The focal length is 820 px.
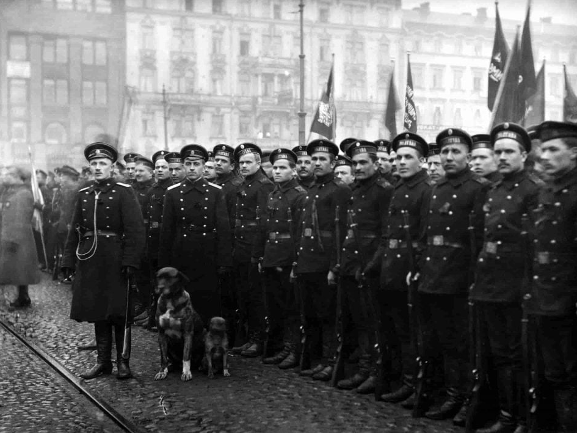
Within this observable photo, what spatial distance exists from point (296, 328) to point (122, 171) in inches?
262

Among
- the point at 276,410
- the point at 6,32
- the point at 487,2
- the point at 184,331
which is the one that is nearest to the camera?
the point at 276,410

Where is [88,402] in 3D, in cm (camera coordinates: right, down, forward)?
(-181, 169, 739)

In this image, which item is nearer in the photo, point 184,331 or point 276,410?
point 276,410

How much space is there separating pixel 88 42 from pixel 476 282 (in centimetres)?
6505

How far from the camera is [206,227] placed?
368 inches

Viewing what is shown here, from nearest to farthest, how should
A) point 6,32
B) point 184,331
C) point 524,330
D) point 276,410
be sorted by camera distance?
point 524,330
point 276,410
point 184,331
point 6,32

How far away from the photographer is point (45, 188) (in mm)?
21250

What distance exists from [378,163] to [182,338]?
2.99 metres

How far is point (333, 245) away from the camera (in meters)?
8.45

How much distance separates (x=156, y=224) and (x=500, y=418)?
6.79 metres

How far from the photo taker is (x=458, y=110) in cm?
5264

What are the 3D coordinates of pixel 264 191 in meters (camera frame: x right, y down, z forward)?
(-0.30, -0.31, 10.06)

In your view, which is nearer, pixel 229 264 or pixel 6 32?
pixel 229 264

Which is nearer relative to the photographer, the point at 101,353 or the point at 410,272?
the point at 410,272

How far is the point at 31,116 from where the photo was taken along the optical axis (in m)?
65.3

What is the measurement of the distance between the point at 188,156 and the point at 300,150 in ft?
4.25

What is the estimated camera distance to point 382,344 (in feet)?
24.6

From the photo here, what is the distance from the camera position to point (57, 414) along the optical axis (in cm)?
695

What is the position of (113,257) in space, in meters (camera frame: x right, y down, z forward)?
(-1.85, 0.43, 8.61)

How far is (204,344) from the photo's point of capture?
8546 mm

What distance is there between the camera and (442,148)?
710cm

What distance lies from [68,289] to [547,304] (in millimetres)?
12485
